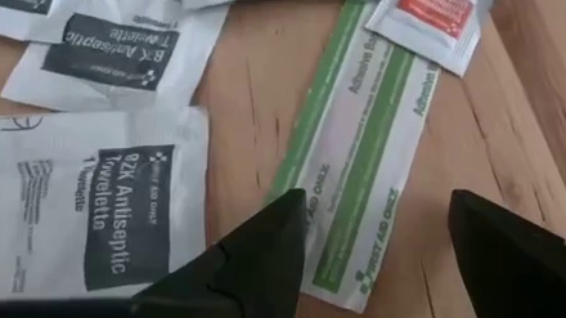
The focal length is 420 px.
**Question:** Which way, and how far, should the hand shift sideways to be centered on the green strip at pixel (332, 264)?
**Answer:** Left by 1.3 cm.

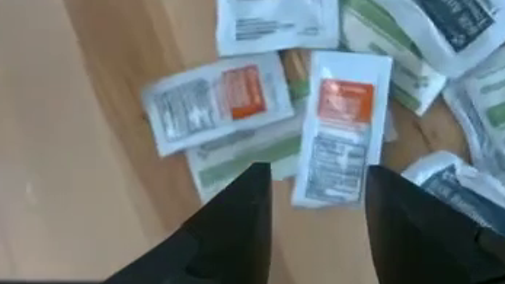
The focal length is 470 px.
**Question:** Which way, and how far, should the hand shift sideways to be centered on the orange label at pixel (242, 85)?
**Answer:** Left by 2.8 cm.

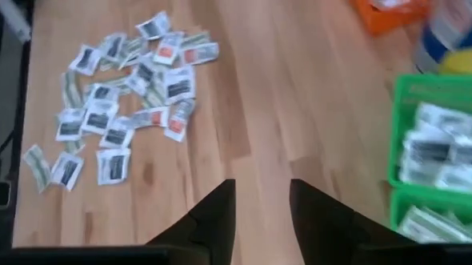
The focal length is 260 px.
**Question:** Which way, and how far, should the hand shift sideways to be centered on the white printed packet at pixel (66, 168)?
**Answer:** Left by 28.9 cm.

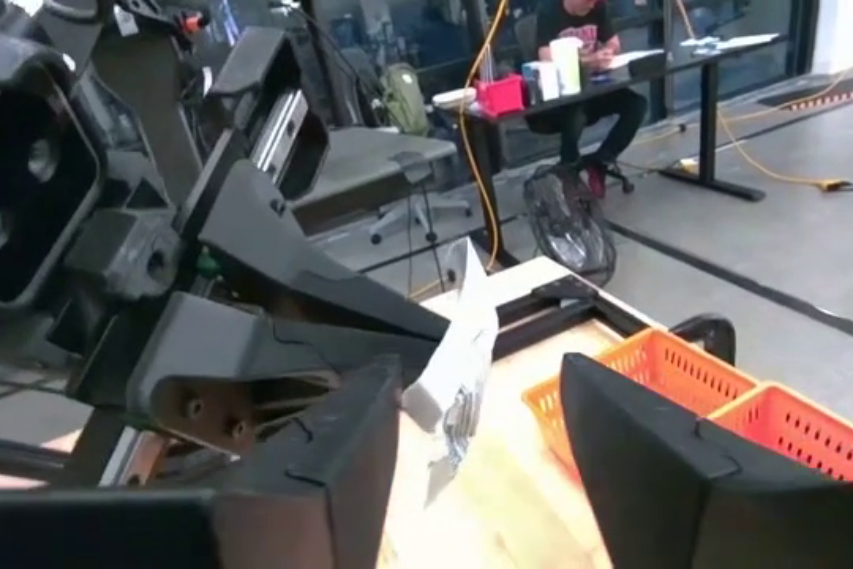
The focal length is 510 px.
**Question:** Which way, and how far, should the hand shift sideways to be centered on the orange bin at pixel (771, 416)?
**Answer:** Right by 24.0 cm.

